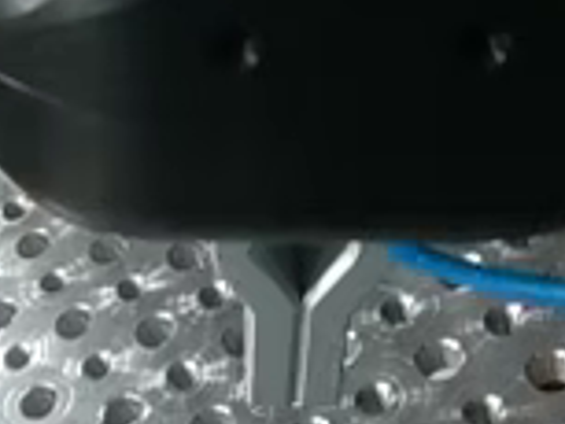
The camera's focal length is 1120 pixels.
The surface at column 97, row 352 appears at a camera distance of 9.2 inches.
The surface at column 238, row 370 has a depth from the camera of 8.7 inches.
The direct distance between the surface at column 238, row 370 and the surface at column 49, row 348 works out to 1.8 inches.
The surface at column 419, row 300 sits 8.6 inches from the camera.
